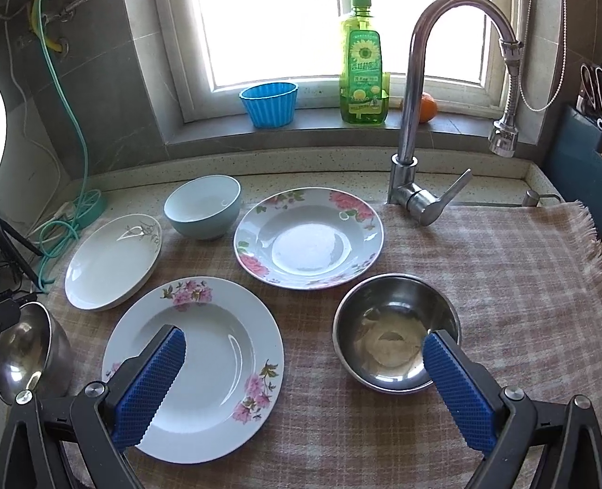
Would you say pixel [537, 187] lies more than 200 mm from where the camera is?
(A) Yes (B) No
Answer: A
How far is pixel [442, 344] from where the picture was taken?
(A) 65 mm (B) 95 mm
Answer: B
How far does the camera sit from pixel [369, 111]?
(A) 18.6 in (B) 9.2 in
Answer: A
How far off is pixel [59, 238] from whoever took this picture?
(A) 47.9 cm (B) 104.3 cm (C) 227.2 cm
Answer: A
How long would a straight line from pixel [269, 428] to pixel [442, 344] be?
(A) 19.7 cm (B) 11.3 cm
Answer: A
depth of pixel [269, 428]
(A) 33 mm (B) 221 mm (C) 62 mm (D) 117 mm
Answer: B
